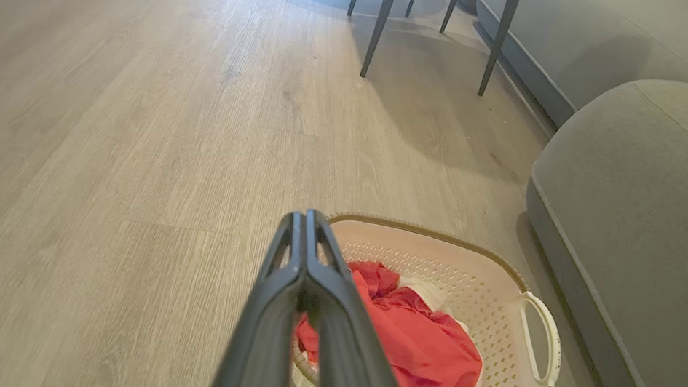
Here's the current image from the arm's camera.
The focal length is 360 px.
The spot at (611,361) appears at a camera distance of 50.6 cm.
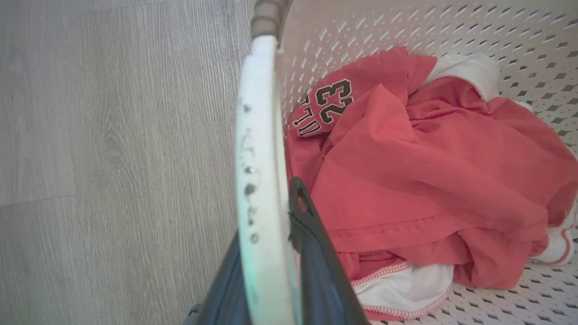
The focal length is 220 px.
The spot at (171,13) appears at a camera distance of 38.1 cm.
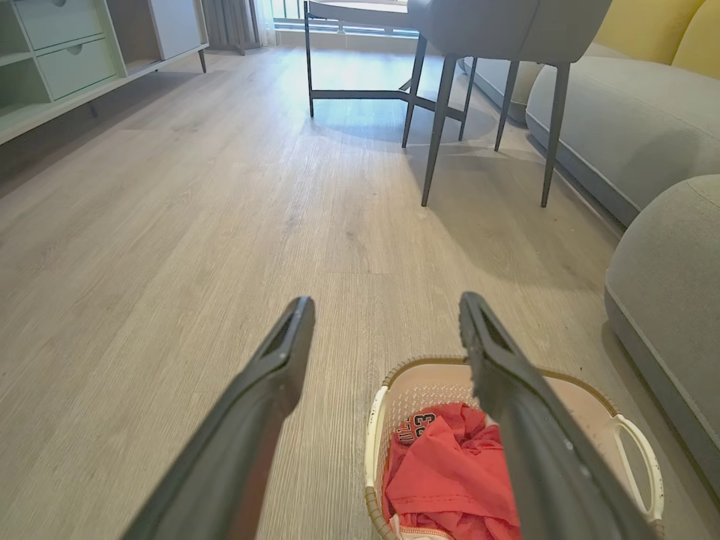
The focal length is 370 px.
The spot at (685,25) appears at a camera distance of 139.4 cm.
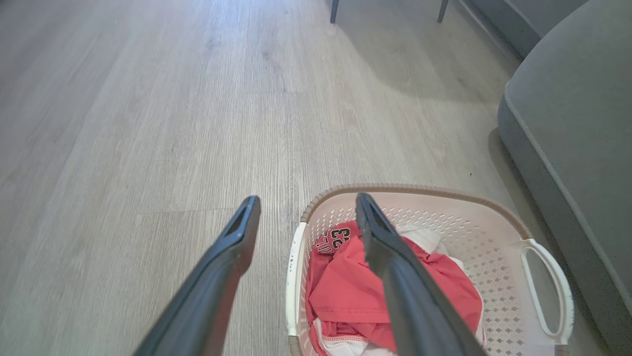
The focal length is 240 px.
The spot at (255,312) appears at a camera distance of 36.7 cm.
